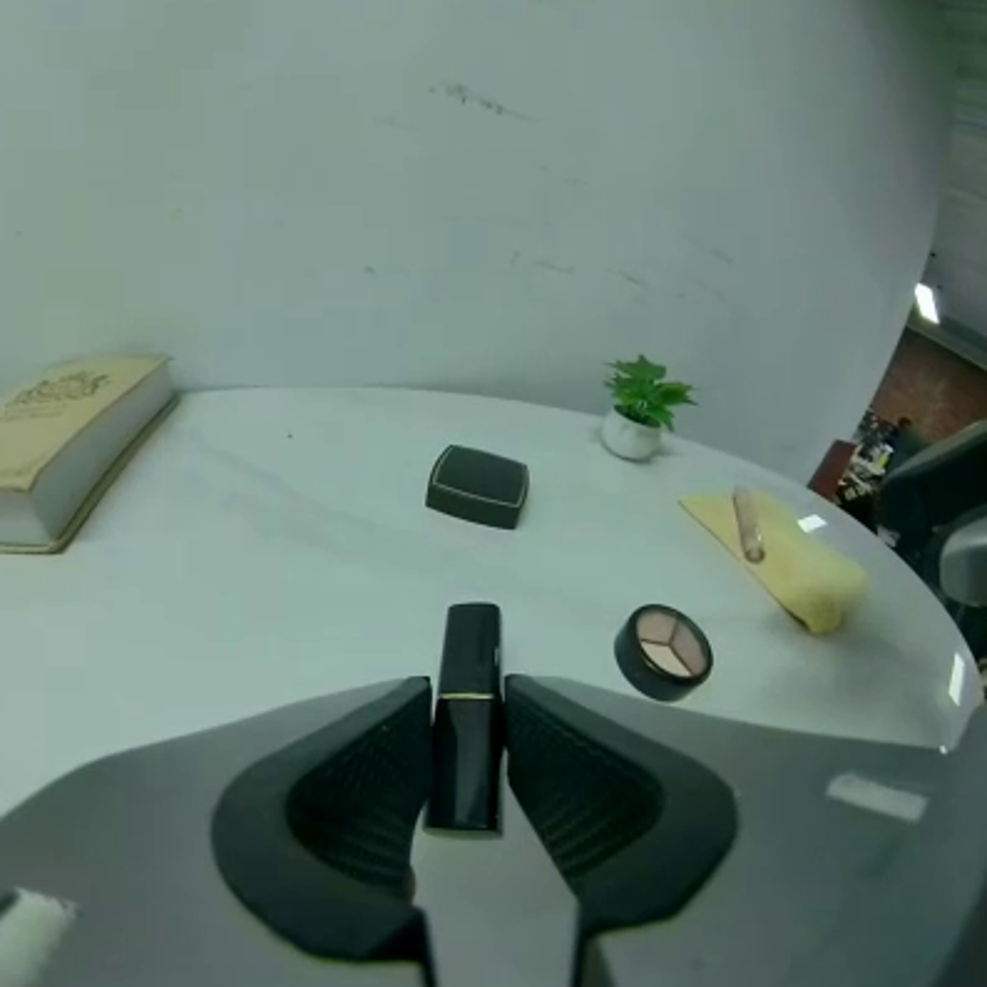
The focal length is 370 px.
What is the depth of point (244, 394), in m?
0.34
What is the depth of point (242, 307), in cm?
30.6
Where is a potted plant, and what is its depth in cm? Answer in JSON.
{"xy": [645, 399], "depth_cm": 33.5}
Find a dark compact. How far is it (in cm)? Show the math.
Pixel: (478, 488)
Opposite edges: (431, 473), (522, 499)
Size in the image = √((522 − 431)² + (499 − 473)²) = 95 px
Physical size ≈ 6.3 cm
Depth = focal length × physical size / size in the image = 370 × 6.3 / 95 = 24.5 cm
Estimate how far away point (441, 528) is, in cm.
23.8
